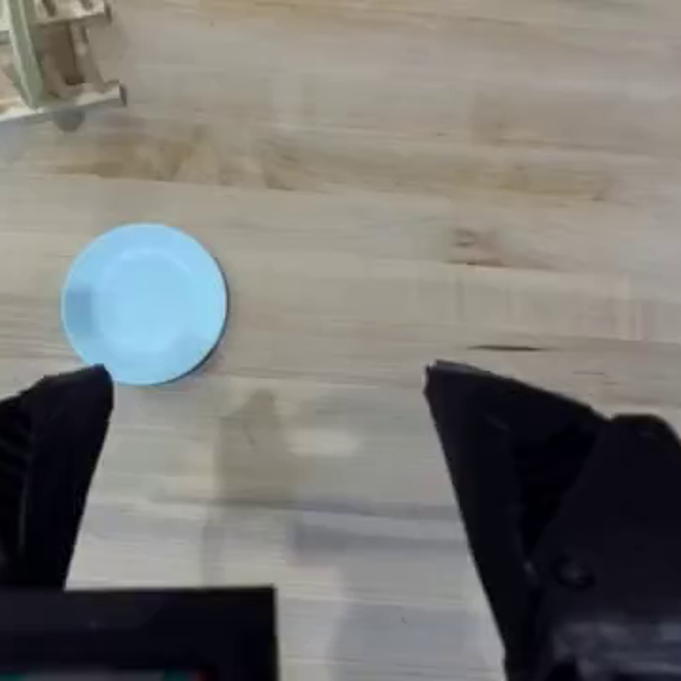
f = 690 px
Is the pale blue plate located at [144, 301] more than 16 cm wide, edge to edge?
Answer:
no
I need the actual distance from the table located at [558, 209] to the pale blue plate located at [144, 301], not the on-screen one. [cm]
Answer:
It comes to 30.4 cm.
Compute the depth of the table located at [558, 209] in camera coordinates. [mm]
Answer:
Roughly 499 mm.
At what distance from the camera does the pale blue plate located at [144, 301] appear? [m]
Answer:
Roughly 0.484 m from the viewpoint.
